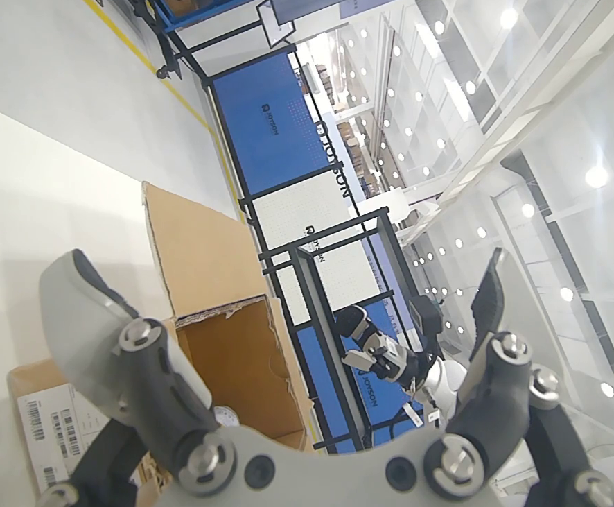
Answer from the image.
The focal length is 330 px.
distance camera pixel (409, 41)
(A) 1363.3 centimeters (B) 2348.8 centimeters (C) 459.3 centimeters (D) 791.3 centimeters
C
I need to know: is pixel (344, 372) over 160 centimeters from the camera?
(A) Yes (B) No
B
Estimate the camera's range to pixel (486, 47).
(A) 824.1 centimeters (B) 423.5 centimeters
B
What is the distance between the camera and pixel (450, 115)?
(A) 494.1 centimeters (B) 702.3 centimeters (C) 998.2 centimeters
A
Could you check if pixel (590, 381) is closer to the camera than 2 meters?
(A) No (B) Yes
A
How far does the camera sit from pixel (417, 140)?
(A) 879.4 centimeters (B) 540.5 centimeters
B
